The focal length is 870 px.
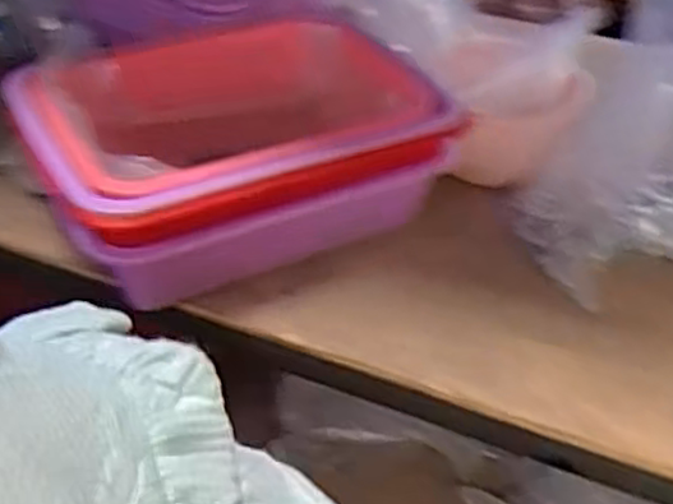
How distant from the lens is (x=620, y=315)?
63.6 centimetres

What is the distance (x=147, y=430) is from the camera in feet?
0.76

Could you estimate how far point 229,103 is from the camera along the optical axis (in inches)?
28.28

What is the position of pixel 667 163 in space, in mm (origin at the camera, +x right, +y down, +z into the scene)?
(280, -75, 747)

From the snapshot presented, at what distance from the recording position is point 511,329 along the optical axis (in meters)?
0.63

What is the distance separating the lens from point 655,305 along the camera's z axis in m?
0.64

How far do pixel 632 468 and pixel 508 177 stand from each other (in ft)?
0.96

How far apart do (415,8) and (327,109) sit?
0.19 meters

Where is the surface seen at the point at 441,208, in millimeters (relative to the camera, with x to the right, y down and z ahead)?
(90, -38, 757)

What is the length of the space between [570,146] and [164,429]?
1.936 ft

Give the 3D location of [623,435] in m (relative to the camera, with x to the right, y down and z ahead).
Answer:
(0.184, 0.118, 0.565)

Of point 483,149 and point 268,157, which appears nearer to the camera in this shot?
point 268,157

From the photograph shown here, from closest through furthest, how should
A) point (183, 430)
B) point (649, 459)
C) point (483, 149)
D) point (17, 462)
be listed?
point (17, 462) < point (183, 430) < point (649, 459) < point (483, 149)

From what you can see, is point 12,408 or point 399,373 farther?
point 399,373

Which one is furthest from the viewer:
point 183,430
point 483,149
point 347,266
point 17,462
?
point 483,149

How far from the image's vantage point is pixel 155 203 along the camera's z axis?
55.5 cm

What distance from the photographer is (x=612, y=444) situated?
1.850 ft

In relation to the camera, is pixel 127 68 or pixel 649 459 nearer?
pixel 649 459

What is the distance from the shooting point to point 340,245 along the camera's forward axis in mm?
683

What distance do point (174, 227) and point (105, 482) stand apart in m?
0.36

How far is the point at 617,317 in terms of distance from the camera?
2.087ft

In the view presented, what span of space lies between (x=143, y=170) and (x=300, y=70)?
197 mm

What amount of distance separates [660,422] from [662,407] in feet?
0.04
